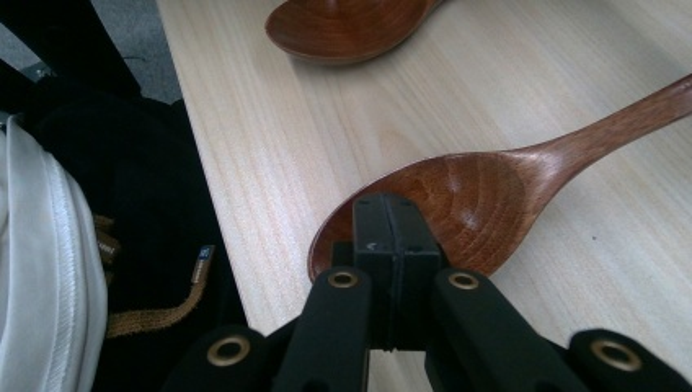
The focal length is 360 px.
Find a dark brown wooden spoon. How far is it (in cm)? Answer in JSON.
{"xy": [332, 31], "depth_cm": 13.9}
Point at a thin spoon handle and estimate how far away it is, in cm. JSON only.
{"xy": [568, 152], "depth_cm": 9.3}
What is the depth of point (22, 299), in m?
0.143
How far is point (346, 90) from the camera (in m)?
0.142
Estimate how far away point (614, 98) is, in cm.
12.5
